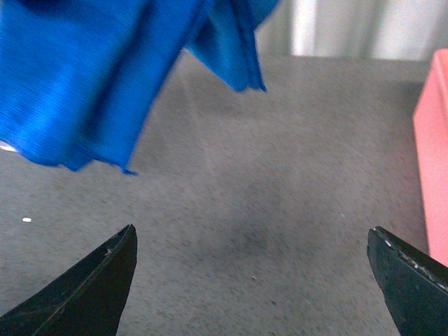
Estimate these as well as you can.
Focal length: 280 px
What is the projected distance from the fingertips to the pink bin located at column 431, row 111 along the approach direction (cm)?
26.3
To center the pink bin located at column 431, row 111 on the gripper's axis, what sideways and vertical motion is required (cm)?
25.2 right / 3.9 down
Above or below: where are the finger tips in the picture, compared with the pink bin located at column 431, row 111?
below
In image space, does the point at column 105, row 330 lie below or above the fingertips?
below
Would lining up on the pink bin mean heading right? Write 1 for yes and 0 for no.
1
